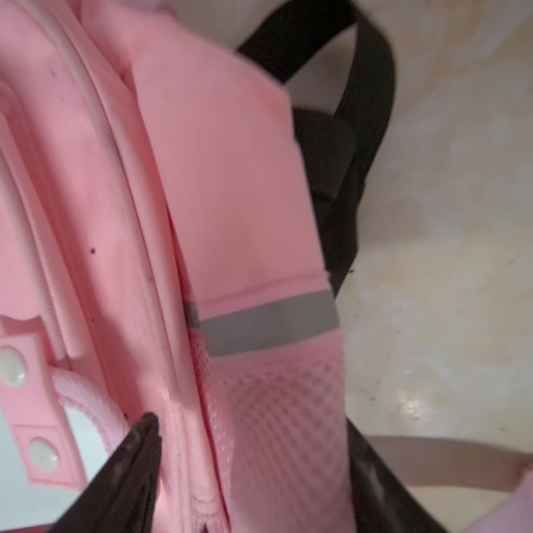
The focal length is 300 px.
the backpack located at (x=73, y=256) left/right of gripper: left
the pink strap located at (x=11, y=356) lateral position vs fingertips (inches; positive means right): -3
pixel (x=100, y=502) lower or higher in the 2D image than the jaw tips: lower
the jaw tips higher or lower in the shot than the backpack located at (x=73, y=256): lower
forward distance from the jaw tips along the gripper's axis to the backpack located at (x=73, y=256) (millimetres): 29
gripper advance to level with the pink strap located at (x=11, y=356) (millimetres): 15
